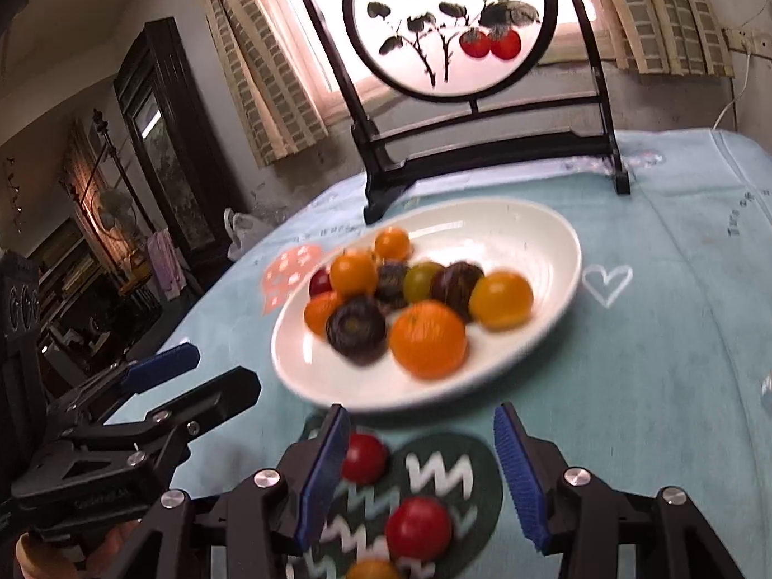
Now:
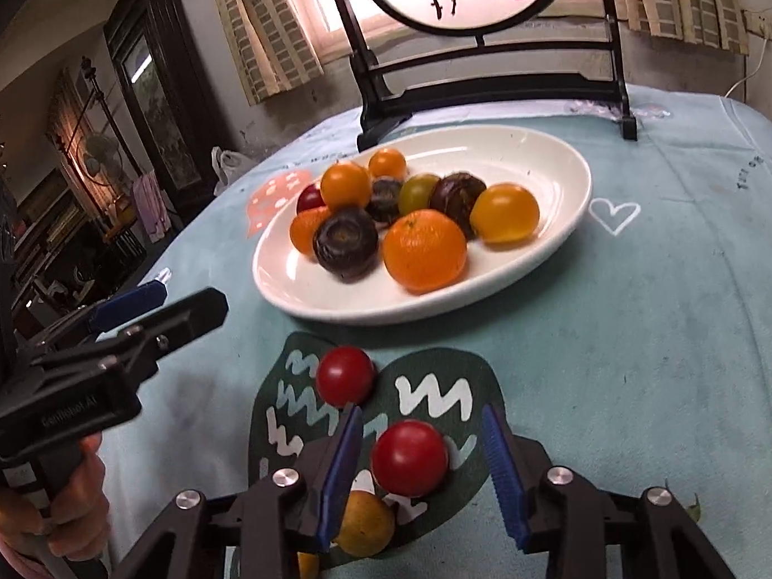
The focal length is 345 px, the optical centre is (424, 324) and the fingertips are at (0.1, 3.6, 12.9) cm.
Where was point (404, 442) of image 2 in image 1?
[415, 514]
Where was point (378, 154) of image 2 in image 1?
[383, 233]
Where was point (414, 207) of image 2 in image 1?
[417, 296]
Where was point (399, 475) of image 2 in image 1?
[410, 542]
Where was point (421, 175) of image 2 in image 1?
[423, 263]
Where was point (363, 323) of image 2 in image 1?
[375, 411]
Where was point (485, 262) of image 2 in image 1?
[485, 347]
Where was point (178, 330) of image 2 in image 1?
[209, 414]
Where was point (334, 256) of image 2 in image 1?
[346, 345]
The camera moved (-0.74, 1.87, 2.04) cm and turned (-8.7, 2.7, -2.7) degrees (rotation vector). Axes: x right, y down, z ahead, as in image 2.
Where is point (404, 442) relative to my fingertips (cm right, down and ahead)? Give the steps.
Same point in image 1: (415, 514)
Lens distortion: too large to triangulate
Depth ≈ 12.3 cm
Right of the camera ≈ -0.7 cm
Down from the camera ≈ 4.4 cm
Offset = (right, down, depth) - fingertips = (-0.7, 4.4, 12.3) - (0.1, 3.6, 12.9) = (-0.8, 0.8, -0.6) cm
Is that point where the fingertips would close? yes
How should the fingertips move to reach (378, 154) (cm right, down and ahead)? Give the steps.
Same point in image 1: (383, 233)
Lens distortion: too large to triangulate
Depth ≈ 29.6 cm
Right of the camera ≈ -4.3 cm
Down from the camera ≈ -16.2 cm
Offset = (right, down, depth) - fingertips = (-4.3, -16.2, 29.6) - (0.1, 3.6, 12.9) = (-4.4, -19.8, 16.7) cm
Is that point where the fingertips would close? no
